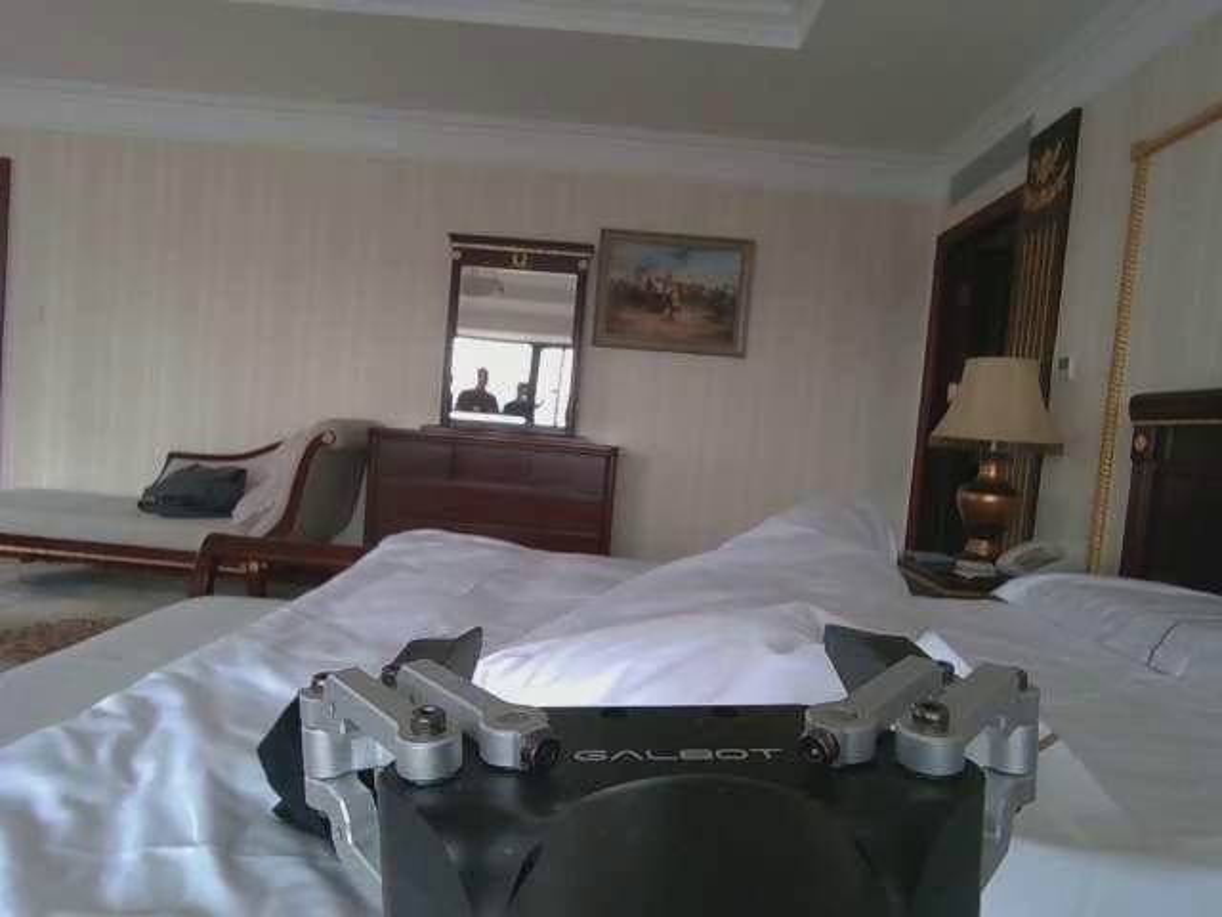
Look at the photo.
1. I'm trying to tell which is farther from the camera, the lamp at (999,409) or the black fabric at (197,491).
The black fabric
